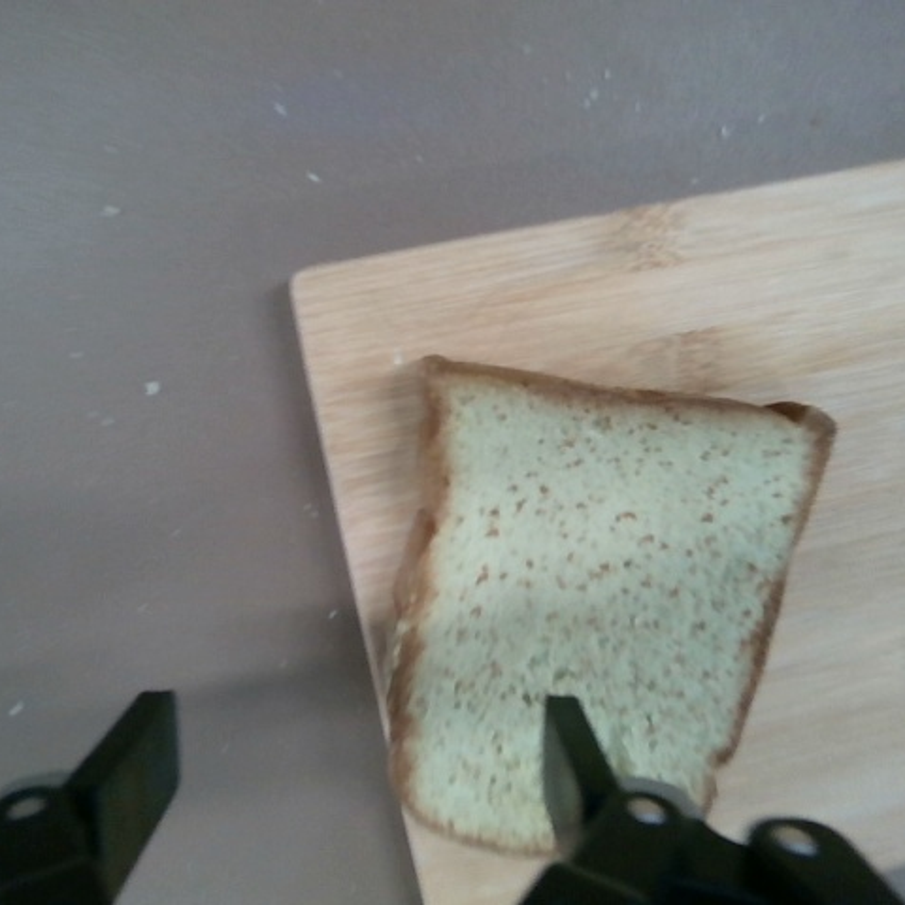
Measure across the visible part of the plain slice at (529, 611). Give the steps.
Physical size ≈ 10.9 cm
Opposite edges: (396, 594), (766, 642)
Apparent size = √((766 - 396)² + (642 - 594)²) = 373 px
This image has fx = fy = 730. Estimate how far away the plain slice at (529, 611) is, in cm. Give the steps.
Distance from the camera = focal length · physical size / apparent size = 730 · 10.9 / 373 = 21.3 cm
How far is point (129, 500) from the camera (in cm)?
21.1
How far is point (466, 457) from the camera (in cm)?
19.5
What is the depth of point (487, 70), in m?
0.198
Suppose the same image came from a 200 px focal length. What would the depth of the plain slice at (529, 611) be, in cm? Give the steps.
Distance from the camera = focal length · physical size / apparent size = 200 · 10.9 / 373 = 5.8 cm
